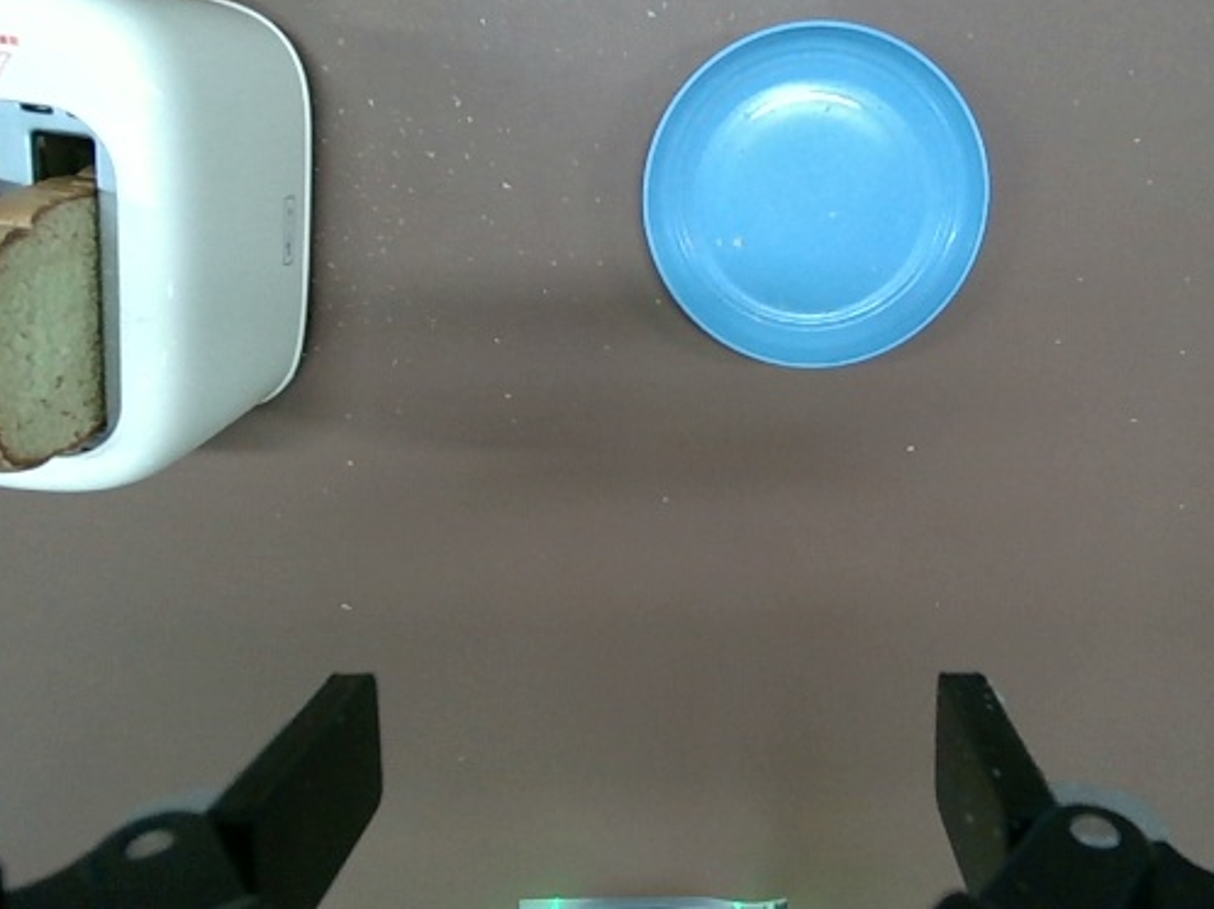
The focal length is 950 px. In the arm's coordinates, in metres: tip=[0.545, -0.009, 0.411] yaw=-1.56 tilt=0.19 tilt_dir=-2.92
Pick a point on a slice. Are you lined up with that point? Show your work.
Slice: pixel (15, 274)
Spot straight below the gripper: (674, 253)
Offset right in the image ≈ -0.240 m
Offset up in the image ≈ 0.037 m, after correcting for the viewing angle (in raw pixels, the point is below the landing spot)
Image right, in the arm's axes = (cos(yaw), sin(yaw)) = (cos(-1.56), sin(-1.56)) = (0.011, -1.000)
Image up, in the arm's axes = (-sin(yaw), cos(yaw)) = (1.000, 0.011)
Move = offset right × image right + offset up × image up = -0.240 × (0.011, -1.000) + 0.037 × (1.000, 0.011) = (0.034, 0.240) m
New position = tip + move = (0.545, -0.009) + (0.034, 0.240) = (0.579, 0.231) m
Distance to move = √(0.034² + 0.240²) = 0.242 m
Lined up (within 0.02 m)? 0.242 ≥ 0.02, so no
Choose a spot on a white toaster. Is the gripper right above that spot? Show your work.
White toaster: pixel (145, 79)
Spot straight below the gripper: (674, 253)
Offset right in the image ≈ -0.211 m
Offset up in the image ≈ 0.104 m
Image right, in the arm's axes = (cos(yaw), sin(yaw)) = (cos(-1.56), sin(-1.56)) = (0.011, -1.000)
Image up, in the arm's axes = (-sin(yaw), cos(yaw)) = (1.000, 0.011)
Move = offset right × image right + offset up × image up = -0.211 × (0.011, -1.000) + 0.104 × (1.000, 0.011) = (0.102, 0.212) m
New position = tip + move = (0.545, -0.009) + (0.102, 0.212) = (0.647, 0.203) m
Distance to move = √(0.102² + 0.212²) = 0.235 m
Lined up (within 0.02 m)? 0.235 ≥ 0.02, so no
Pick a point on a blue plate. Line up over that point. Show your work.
Blue plate: pixel (817, 164)
Spot straight below the gripper: (674, 253)
Offset right in the image ≈ 0.086 m
Offset up in the image ≈ 0.049 m
Image right, in the arm's axes = (cos(yaw), sin(yaw)) = (cos(-1.56), sin(-1.56)) = (0.011, -1.000)
Image up, in the arm's axes = (-sin(yaw), cos(yaw)) = (1.000, 0.011)
Move = offset right × image right + offset up × image up = 0.086 × (0.011, -1.000) + 0.049 × (1.000, 0.011) = (0.050, -0.085) m
New position = tip + move = (0.545, -0.009) + (0.050, -0.085) = (0.595, -0.094) m
Distance to move = √(0.050² + (-0.085)²) = 0.099 m
Lined up to begin with (within 0.02 m)? 0.099 ≥ 0.02, so no
